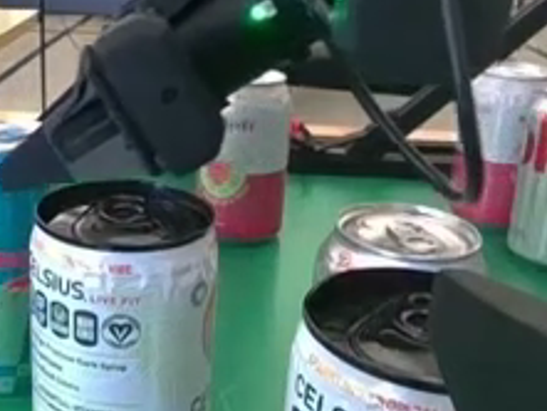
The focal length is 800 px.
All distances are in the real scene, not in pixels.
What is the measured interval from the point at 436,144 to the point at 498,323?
2.390 feet

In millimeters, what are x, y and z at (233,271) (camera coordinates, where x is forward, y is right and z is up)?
(566, -29, -45)

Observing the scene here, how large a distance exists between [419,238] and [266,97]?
0.877 ft

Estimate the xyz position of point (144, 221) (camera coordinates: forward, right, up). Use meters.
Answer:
(0.230, -0.037, -0.005)

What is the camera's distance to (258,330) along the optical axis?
495 millimetres

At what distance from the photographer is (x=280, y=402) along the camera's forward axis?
43.1cm

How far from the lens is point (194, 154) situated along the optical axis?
299 mm

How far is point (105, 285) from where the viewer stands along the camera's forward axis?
21.3 cm

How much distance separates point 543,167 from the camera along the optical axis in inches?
24.25

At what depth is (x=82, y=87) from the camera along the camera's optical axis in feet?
1.034

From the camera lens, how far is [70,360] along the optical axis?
0.729 ft

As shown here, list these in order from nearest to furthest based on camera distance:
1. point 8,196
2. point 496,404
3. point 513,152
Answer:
1. point 496,404
2. point 8,196
3. point 513,152

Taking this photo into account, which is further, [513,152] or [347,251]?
[513,152]

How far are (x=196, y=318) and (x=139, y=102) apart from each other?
0.096m

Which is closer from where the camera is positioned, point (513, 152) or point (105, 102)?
point (105, 102)

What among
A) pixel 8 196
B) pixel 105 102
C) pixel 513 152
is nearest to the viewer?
pixel 105 102

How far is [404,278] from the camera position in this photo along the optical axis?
21.3 cm

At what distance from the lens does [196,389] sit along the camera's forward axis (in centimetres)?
24.1

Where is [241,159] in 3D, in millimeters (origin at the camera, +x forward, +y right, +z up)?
(586, -25, 33)

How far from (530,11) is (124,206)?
651mm

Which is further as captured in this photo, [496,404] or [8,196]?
[8,196]
